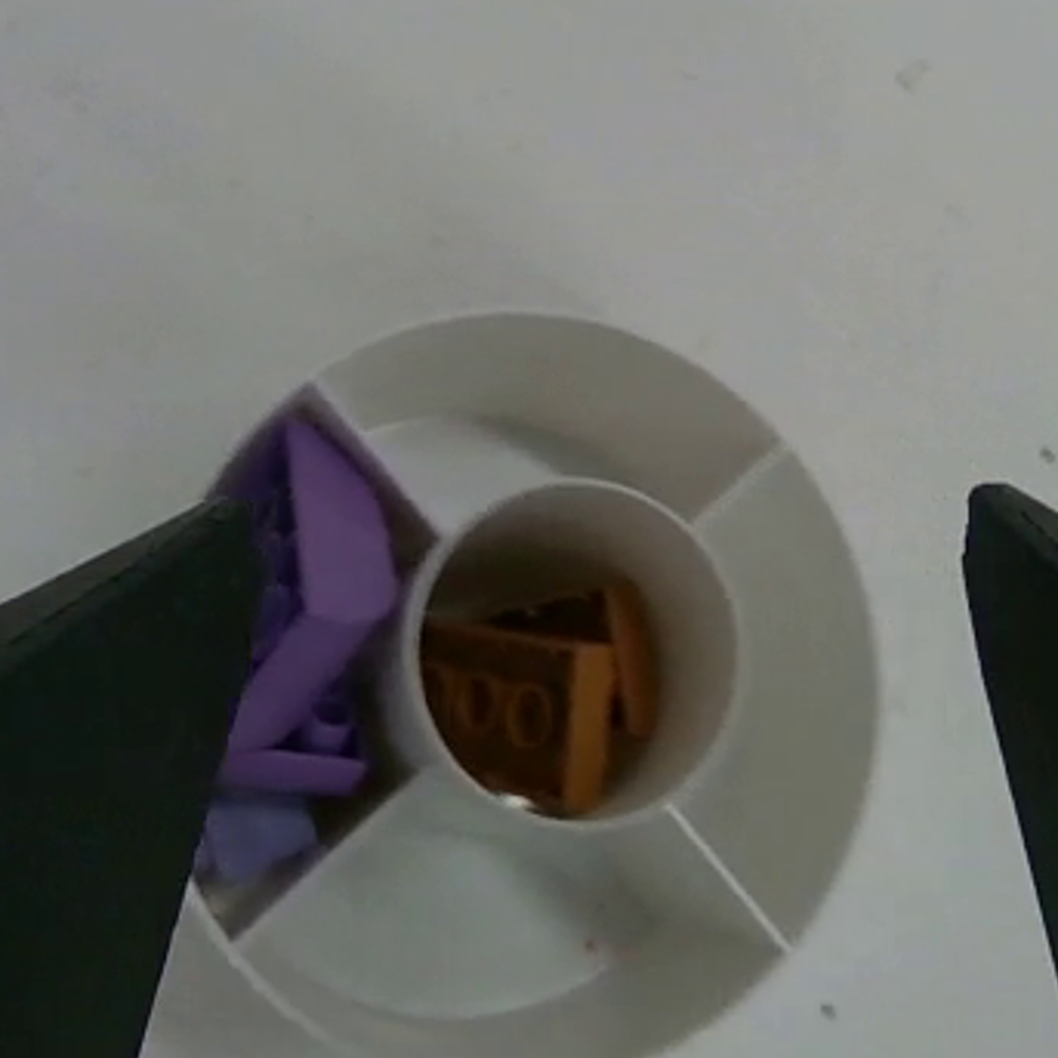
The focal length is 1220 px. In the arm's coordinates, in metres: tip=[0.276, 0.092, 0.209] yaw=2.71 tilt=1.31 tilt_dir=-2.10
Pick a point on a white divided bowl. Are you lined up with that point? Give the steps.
White divided bowl: at (473, 939)
Where the gripper would land if lowered straight down: (419, 688)
Offset right in the image ≈ 0.024 m
Offset up in the image ≈ -0.050 m
Image right, in the arm's axes = (cos(yaw), sin(yaw)) = (cos(2.71), sin(2.71)) = (-0.908, 0.418)
Image up, in the arm's axes = (-sin(yaw), cos(yaw)) = (-0.418, -0.908)
Move = offset right × image right + offset up × image up = 0.024 × (-0.908, 0.418) + (-0.050) × (-0.418, -0.908) = (-0.001, 0.055) m
Goal = tip + move = (0.276, 0.092) + (-0.001, 0.055) = (0.275, 0.147) m
Distance to move = √((-0.001)² + 0.055²) = 0.055 m
Lined up (within 0.02 m)? 0.055 ≥ 0.02, so no
